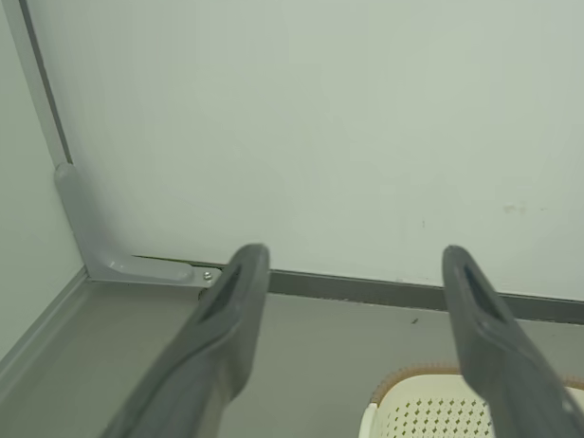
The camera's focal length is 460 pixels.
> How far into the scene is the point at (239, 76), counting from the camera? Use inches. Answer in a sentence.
In camera coordinates, the point at (239, 76) has a depth of 24.9 inches.
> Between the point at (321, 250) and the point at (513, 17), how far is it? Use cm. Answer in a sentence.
The Euclidean distance from the point at (513, 17) to the point at (321, 250) measures 42.8 centimetres.
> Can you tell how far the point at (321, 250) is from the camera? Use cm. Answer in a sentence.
The distance between the lens and the point at (321, 250) is 75.3 centimetres.
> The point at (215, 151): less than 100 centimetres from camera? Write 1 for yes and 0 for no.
1
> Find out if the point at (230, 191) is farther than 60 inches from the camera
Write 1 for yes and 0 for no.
0
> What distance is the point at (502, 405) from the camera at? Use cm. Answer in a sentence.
In this image, the depth of the point at (502, 405) is roughly 7.3 centimetres.
